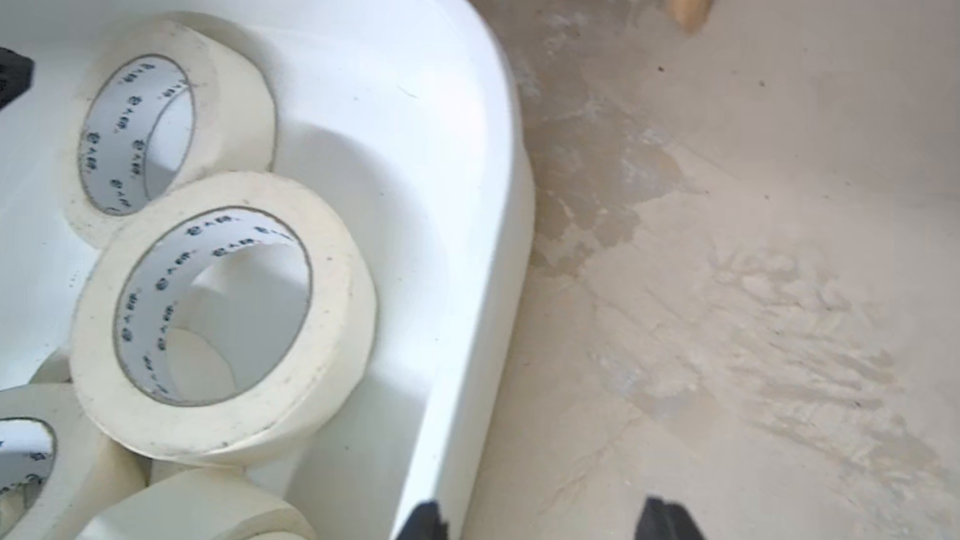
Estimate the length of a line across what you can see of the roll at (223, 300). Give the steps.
Actual size: about 11.6 cm
Opposite edges: (220, 462), (226, 174)
Size in pixels = sqrt((226 - 220)^2 + (462 - 174)^2) = 288 px
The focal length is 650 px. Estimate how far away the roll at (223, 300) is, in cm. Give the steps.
Depth = focal length * actual size / size in pixels = 650 * 11.6 / 288 = 26.2 cm
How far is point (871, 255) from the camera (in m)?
0.243
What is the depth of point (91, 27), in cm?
36.4
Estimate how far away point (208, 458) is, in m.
0.247
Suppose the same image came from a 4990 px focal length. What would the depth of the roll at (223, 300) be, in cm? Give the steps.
Depth = focal length * actual size / size in pixels = 4990 * 11.6 / 288 = 201.0 cm
